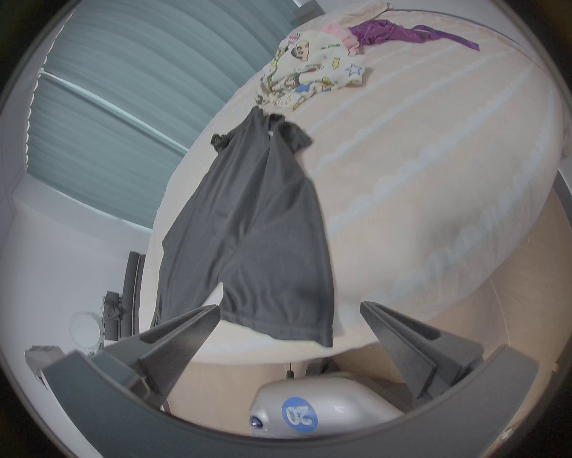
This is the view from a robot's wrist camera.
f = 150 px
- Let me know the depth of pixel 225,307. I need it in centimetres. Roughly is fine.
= 19
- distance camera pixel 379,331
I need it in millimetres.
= 65
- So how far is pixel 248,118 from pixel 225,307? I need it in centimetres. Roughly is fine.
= 42
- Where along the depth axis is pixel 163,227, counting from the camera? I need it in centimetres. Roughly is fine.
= 66
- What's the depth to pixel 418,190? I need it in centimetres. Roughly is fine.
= 10
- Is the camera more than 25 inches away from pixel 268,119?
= nope
